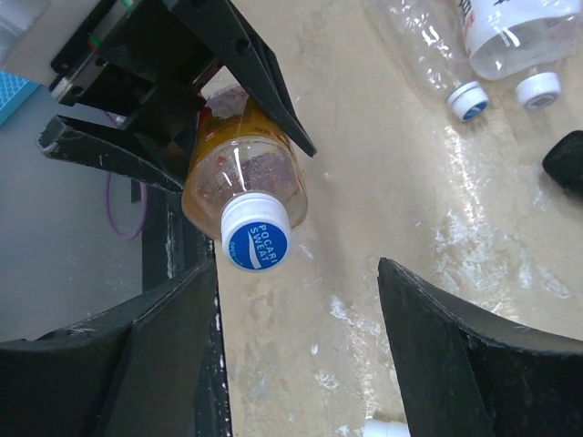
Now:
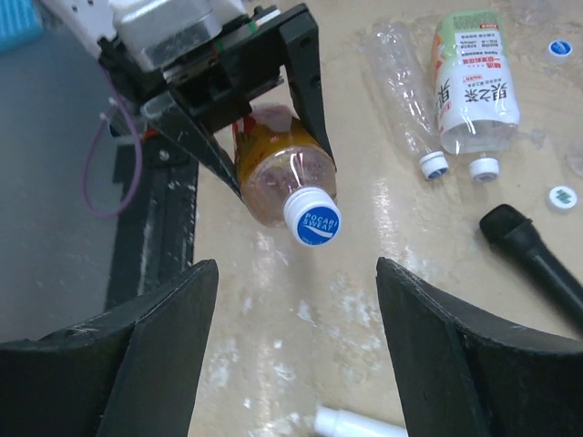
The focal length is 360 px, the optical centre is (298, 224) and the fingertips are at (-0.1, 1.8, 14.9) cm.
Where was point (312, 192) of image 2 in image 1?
[248, 201]
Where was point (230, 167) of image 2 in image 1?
[181, 178]
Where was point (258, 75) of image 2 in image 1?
[175, 59]
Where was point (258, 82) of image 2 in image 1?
[188, 66]
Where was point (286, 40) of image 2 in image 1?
[168, 6]
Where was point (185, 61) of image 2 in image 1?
[69, 71]
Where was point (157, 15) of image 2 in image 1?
out of view
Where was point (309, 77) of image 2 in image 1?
[231, 44]
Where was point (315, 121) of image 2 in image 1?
[264, 96]
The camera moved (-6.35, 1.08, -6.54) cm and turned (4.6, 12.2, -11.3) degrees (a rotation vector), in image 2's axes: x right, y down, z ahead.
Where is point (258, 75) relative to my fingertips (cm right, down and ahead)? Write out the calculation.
Same point in image 1: (175, 59)
Lens distortion: small
Without the rotation = (175, 59) rotated by (-4.6, -12.2, 11.3) degrees = (124, 50)
Disparity in x = 124 − 258 = -134 px
Pixels from centre = 124 − 298 = -174 px
Depth = (focal length × move right − pixels from centre × move ahead) / disparity = (360 × (-6.35) − (-174) × (-6.54)) / (-134) = (-2286 − 1137.96) / (-134) = -3423.96 / (-134) = 25.6 cm
Right of the camera = (x − centre x) × depth / focal length = (258 − 298) × 25.6 / 360 = -2.8 cm
Down from the camera = (y − centre y) × depth / focal length = (75 − 224) × 25.6 / 360 = -10.6 cm
From the fingertips = (right, down, depth) − fingertips = (-2.8, -10.6, 25.6) − (-0.1, 1.8, 14.9) = (-2.7, -12.4, 10.7) cm
Would the fingertips close on that exact spot? no
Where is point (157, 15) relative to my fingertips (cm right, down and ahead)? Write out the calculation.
Same point in image 1: out of view, so can't triangulate
Depth ≈ 14.8 cm
Right of the camera = (x − centre x) × depth / focal length = (157 − 298) × 14.8 / 360 = -5.8 cm
Down from the camera = (y − centre y) × depth / focal length = (15 − 224) × 14.8 / 360 = -8.6 cm
From the fingertips = (right, down, depth) − fingertips = (-5.8, -8.6, 14.8) − (-0.1, 1.8, 14.9) = (-5.7, -10.4, -0.1) cm
Would the fingertips close on that exact spot? no
